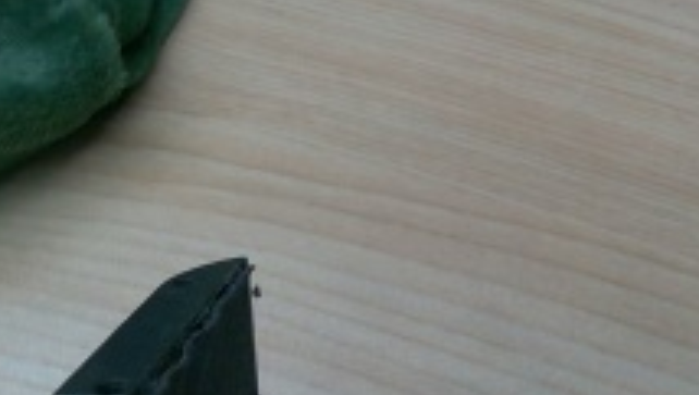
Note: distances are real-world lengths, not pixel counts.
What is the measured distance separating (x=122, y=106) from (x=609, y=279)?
0.436 feet

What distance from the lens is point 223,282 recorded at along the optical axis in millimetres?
91

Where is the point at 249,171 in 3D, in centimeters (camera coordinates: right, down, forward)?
(-2.4, -0.6, 18.0)

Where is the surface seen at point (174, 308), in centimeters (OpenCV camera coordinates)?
(-2.0, 1.3, 8.4)

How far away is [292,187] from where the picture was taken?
175 millimetres

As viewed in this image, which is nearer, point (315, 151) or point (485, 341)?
point (485, 341)

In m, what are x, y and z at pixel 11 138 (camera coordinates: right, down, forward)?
(-0.075, -0.013, 0.169)

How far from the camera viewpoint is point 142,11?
20.4 cm

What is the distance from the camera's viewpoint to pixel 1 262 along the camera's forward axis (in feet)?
0.554

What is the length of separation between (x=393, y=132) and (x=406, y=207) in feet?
0.082

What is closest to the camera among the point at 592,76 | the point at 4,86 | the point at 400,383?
the point at 400,383

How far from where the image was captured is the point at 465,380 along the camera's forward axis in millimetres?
138

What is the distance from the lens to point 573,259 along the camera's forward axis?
154 millimetres

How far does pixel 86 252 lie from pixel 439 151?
0.086 m

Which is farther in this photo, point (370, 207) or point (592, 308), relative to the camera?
point (370, 207)

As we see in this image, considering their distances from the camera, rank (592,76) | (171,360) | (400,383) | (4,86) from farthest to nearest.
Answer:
1. (592,76)
2. (4,86)
3. (400,383)
4. (171,360)

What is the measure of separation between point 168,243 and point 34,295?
0.030 m

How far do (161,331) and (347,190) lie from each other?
0.098 m

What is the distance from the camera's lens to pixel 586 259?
15.4 centimetres

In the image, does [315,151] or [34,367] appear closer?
[34,367]

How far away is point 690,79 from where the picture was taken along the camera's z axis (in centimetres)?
18.7

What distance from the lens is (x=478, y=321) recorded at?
0.147 meters

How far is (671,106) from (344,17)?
0.096 metres
